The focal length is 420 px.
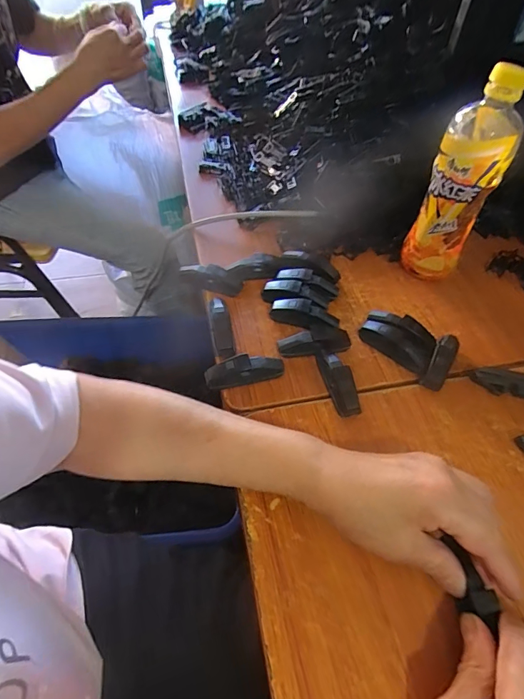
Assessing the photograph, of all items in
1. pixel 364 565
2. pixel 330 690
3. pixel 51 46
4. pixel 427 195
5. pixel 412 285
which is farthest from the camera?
pixel 51 46

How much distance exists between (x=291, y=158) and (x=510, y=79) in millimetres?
289

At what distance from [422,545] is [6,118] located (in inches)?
31.05

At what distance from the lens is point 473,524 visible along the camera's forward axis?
0.27m

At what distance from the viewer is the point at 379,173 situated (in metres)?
0.55

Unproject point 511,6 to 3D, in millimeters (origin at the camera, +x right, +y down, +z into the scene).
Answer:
(344, -473, 549)

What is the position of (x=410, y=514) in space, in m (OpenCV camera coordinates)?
(0.096, 0.106, 0.274)

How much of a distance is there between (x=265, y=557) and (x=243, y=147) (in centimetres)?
58.0

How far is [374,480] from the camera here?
0.941 feet

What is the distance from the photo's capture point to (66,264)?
1306mm

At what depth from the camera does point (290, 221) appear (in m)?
0.54

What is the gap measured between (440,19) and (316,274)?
484 millimetres

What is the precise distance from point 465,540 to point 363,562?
3.16 inches

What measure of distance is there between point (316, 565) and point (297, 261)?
311 millimetres

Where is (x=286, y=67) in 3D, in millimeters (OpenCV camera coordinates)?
(43, -486, 702)

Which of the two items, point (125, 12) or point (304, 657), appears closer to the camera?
point (304, 657)

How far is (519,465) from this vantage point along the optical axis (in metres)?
0.36

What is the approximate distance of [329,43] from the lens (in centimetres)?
67.3

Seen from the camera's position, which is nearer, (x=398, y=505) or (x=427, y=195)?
(x=398, y=505)

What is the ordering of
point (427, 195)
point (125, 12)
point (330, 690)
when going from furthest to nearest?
point (125, 12)
point (427, 195)
point (330, 690)

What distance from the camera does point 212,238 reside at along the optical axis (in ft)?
1.81

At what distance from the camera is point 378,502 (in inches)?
11.03

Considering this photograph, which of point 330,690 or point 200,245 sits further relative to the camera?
point 200,245
